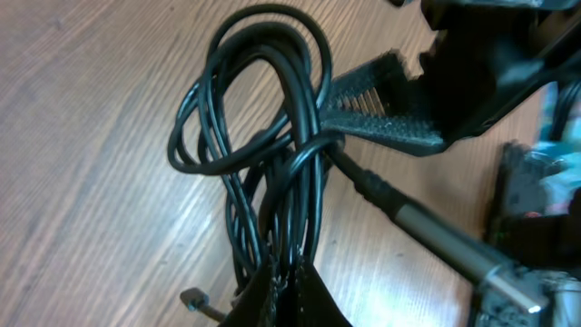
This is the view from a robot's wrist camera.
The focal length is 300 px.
From where the picture was taken, pixel (x=77, y=113) is about 33.2 cm away.
Between pixel (x=158, y=201) and pixel (x=251, y=99), the object deeper in the scene is pixel (x=251, y=99).
Pixel (x=260, y=35) is at a depth of 12.0 cm.
The distance between the lens and pixel (x=420, y=285) is 36.3 cm.
